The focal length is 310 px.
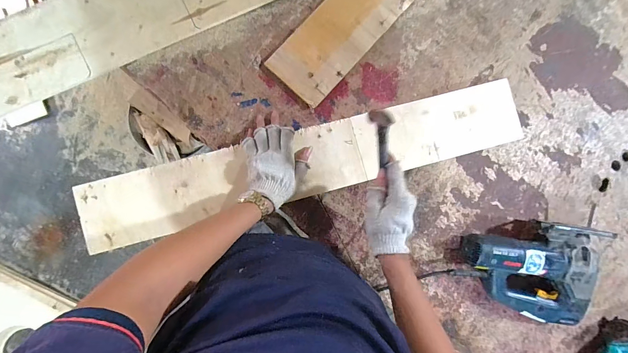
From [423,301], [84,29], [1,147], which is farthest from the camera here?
[1,147]

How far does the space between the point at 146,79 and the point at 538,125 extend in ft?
2.579

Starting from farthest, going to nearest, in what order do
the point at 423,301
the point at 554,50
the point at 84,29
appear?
the point at 554,50, the point at 84,29, the point at 423,301

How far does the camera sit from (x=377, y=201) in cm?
46.8

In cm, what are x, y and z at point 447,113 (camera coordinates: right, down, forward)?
(26.3, -12.3, 60.9)

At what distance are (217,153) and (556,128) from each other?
0.692 meters

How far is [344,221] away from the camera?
1.990 ft

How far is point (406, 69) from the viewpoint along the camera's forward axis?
628mm

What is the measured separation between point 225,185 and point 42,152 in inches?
42.84

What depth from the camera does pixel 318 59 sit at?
0.597 m

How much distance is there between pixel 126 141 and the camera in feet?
4.017

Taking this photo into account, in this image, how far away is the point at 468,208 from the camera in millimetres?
624

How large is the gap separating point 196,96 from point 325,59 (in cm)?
25.8

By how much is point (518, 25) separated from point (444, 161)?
325 mm

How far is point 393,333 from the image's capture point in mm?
348

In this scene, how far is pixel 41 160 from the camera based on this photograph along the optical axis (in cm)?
118.9

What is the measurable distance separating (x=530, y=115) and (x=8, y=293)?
5.911ft

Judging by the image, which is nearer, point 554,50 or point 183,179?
point 183,179

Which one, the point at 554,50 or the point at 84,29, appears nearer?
the point at 84,29

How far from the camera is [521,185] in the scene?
25.02 inches

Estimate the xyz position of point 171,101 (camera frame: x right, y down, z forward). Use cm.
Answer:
(-26.9, -14.1, 57.9)

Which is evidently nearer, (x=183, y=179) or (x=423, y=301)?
(x=423, y=301)

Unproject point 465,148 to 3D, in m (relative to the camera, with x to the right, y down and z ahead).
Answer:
(0.301, -0.055, 0.617)
